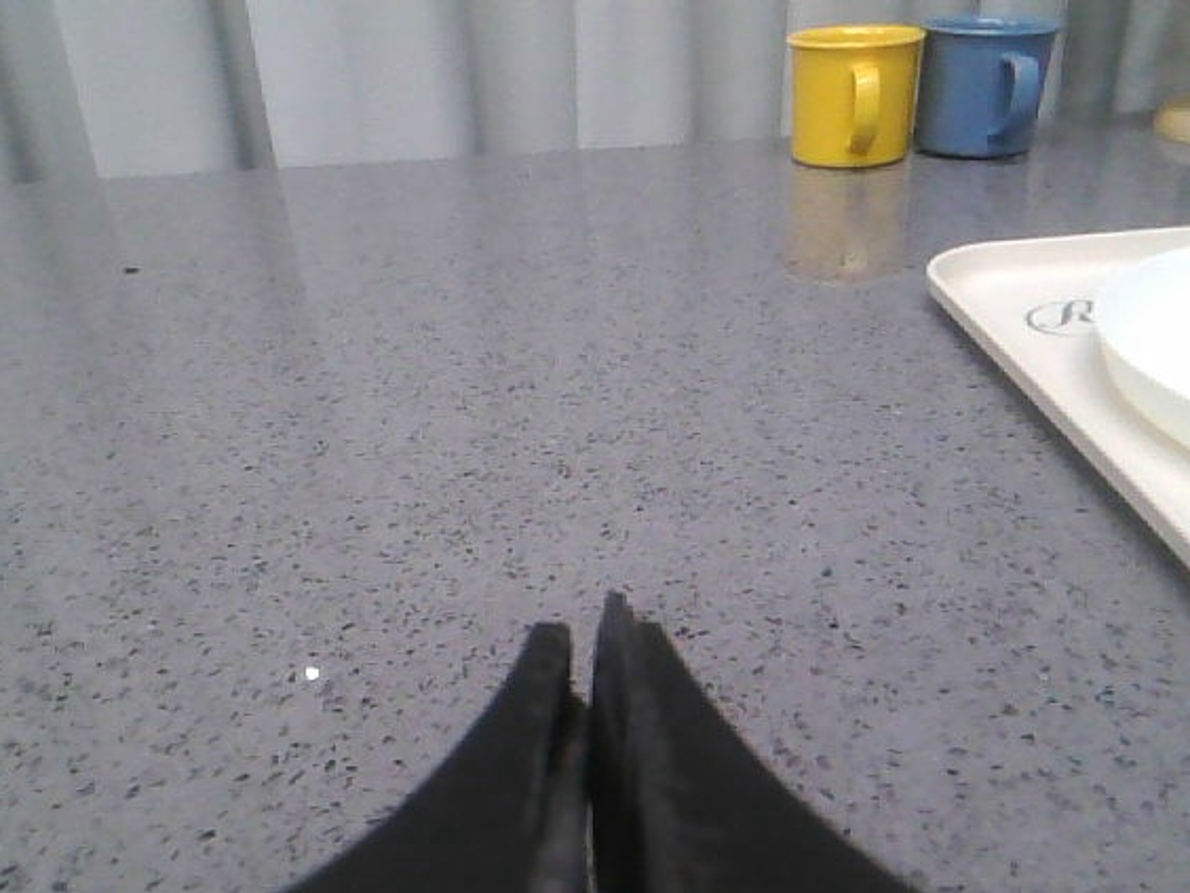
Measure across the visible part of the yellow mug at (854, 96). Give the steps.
Actual size ≈ 6.6 cm
Endpoints: (794, 96), (914, 96)
Size in pixels = 914 - 794 = 120 px
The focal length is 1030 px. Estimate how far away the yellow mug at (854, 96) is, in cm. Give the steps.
Distance from the camera = focal length × actual size / size in pixels = 1030 × 6.6 / 120 = 56.6 cm
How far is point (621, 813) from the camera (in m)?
0.090
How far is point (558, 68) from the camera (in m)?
0.672
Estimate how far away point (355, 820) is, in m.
0.187
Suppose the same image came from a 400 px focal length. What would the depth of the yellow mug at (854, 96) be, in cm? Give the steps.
Distance from the camera = focal length × actual size / size in pixels = 400 × 6.6 / 120 = 22.0 cm
